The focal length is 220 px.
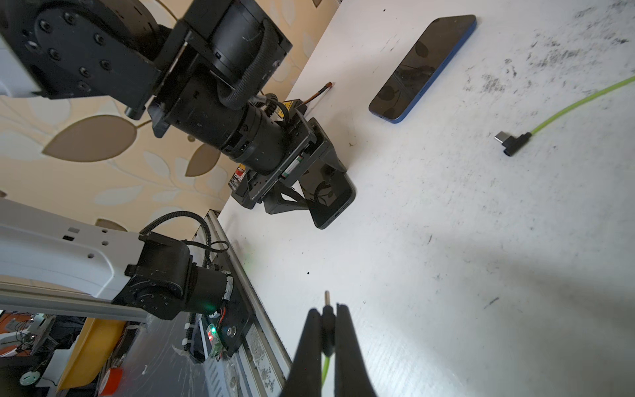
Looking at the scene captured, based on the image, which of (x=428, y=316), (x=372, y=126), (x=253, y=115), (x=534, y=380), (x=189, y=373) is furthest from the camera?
(x=189, y=373)

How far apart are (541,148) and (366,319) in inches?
7.80

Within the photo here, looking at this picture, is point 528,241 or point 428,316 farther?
point 428,316

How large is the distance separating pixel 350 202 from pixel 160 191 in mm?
521

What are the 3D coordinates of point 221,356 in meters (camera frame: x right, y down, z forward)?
(-0.141, 0.209, 0.307)

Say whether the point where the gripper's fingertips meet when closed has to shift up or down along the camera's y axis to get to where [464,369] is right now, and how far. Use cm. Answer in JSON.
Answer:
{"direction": "down", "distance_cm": 6.1}

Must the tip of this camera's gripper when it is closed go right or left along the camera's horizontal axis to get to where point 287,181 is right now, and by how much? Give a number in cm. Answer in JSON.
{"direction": "left", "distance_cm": 4.3}

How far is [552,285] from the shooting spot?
14.1 cm

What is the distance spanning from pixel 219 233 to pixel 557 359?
1.777ft

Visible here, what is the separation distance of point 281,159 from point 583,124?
0.258 m

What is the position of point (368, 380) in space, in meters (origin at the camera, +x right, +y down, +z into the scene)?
(0.013, 0.048, 0.062)

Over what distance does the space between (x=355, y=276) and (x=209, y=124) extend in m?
0.200

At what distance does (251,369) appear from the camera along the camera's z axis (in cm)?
27.8

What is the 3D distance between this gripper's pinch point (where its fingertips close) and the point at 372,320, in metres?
0.134

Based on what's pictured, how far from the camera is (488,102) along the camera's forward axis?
0.220 metres

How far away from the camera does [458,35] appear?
27.3cm

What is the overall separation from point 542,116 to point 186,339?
1.687ft

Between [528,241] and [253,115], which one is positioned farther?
[253,115]

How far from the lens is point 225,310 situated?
344 mm

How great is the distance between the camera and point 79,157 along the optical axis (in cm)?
46.1

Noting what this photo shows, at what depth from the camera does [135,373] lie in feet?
1.604

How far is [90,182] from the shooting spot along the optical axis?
0.482 metres

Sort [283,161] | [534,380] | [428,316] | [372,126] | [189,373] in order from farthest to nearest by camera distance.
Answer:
[189,373]
[372,126]
[283,161]
[428,316]
[534,380]

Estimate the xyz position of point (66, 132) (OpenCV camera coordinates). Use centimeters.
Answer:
(-51.0, -11.4, 44.0)

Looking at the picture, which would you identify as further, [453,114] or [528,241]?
[453,114]

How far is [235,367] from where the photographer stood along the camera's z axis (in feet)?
0.949

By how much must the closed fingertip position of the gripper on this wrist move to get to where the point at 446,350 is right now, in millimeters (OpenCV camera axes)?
(90, 56, 67)
